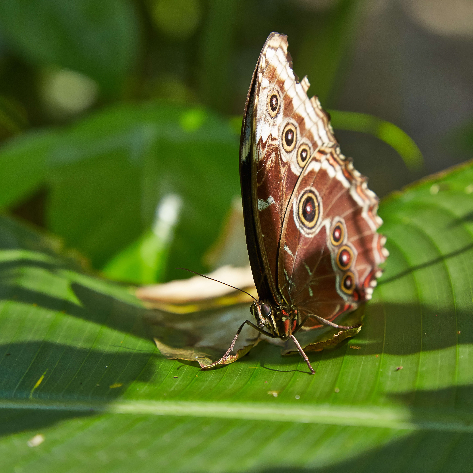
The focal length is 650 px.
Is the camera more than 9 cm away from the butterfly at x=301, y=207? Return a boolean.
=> True
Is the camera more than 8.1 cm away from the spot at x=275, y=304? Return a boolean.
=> True
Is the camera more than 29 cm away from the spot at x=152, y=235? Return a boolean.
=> False
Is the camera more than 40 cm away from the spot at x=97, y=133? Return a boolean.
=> False
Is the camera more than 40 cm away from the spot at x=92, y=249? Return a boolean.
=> False
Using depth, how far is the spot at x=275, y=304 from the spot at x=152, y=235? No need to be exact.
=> 7 cm
